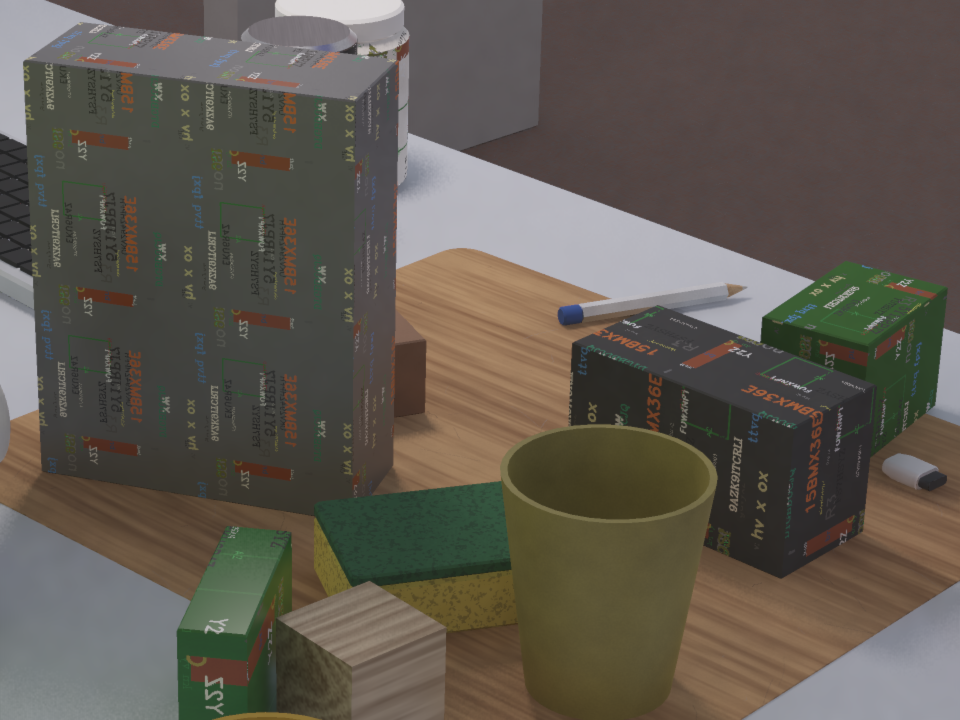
| the box at (x=213, y=264) depth from viewpoint | 1.2 m |
| the pencil at (x=646, y=301) distance from viewpoint | 1.5 m |
| Euclidean the plug at (x=913, y=472)–the spot at (x=592, y=667) | 0.3 m |
| front-most of the plug at (x=913, y=472), the cup at (x=604, y=571) | The cup |
| measured depth of the spot at (x=956, y=314) | 3.3 m |
| camera range to the spot at (x=573, y=388) | 1.3 m |
| the spot at (x=592, y=667) z-depth | 1.1 m |
